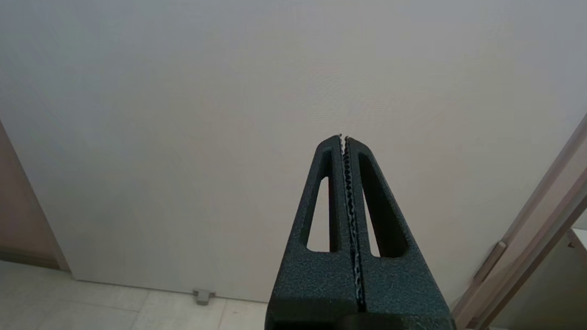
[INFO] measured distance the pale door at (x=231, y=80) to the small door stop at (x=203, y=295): 565 millimetres
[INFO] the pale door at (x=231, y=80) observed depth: 518 millimetres
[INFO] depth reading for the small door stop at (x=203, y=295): 847 millimetres
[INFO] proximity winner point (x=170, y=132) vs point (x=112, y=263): Point (x=170, y=132)
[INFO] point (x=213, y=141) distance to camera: 586 millimetres
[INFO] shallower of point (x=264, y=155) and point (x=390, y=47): Point (x=390, y=47)
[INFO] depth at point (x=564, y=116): 488 millimetres
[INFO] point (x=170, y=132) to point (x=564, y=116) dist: 610 millimetres
